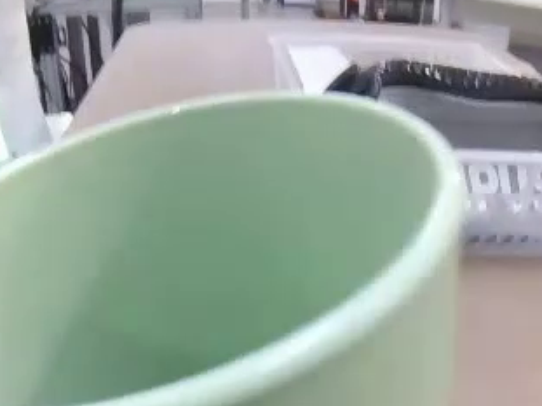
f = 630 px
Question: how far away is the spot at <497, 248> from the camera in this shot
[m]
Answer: 0.390 m

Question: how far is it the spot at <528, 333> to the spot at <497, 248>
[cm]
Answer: 7.9 cm

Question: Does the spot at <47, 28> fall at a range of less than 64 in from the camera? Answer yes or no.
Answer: no

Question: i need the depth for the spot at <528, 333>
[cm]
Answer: 32.3 cm

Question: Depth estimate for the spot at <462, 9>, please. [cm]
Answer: 167.7 cm

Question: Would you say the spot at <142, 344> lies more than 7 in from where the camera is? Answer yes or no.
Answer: no

